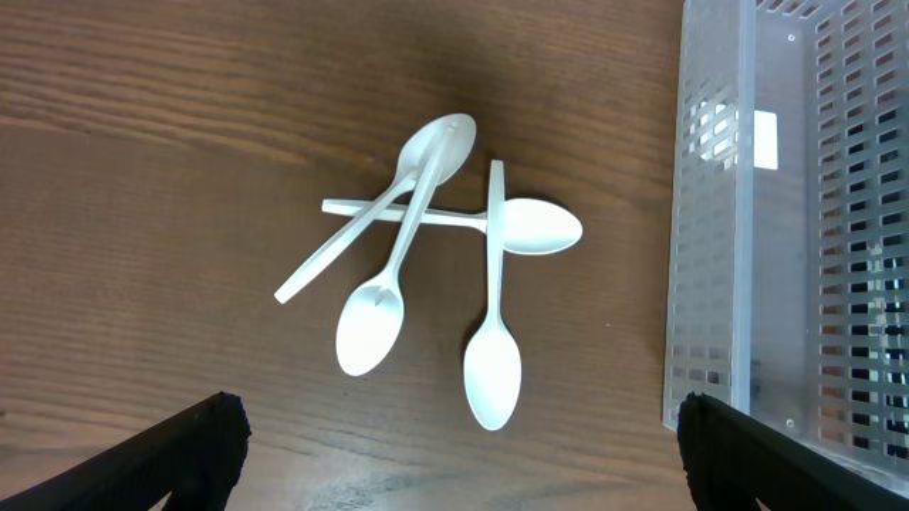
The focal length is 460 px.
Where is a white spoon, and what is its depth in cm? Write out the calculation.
Location: (490, 355)
Edge pixels: (492, 163), (492, 429)
Size in the image = 429 − 163 = 266 px
Real size ≈ 16.8 cm
Distance from the camera = focal length × real size ÷ size in the image = 460 × 16.8 ÷ 266 = 29.1 cm
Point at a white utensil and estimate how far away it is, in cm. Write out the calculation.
Location: (431, 139)
Edge pixels: (285, 302), (469, 118)
Size in the image = √((469 − 285)² + (302 − 118)²) = 260 px
Real size ≈ 16.7 cm
Distance from the camera = focal length × real size ÷ size in the image = 460 × 16.7 ÷ 260 = 29.5 cm
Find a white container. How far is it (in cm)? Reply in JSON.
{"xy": [787, 335], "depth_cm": 31.7}
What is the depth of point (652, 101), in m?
0.338
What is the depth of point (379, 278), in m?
0.287
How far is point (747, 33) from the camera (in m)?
0.254
